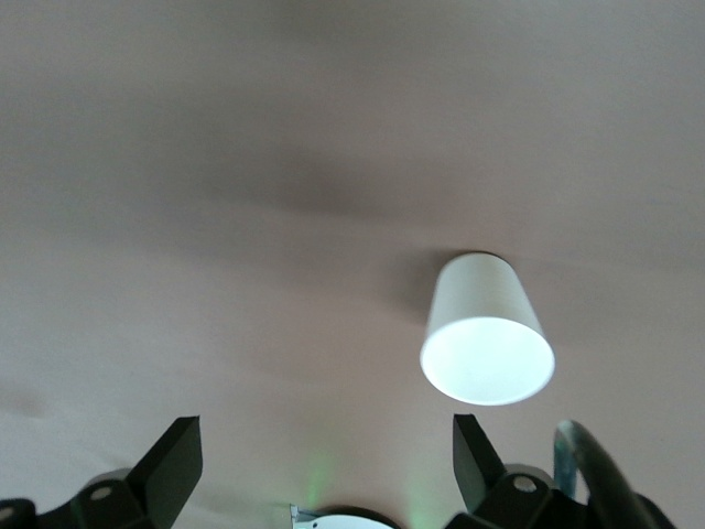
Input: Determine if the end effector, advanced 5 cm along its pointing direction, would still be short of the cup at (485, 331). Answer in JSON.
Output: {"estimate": true}
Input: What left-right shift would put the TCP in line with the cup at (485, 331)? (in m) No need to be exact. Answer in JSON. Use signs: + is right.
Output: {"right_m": 0.09}
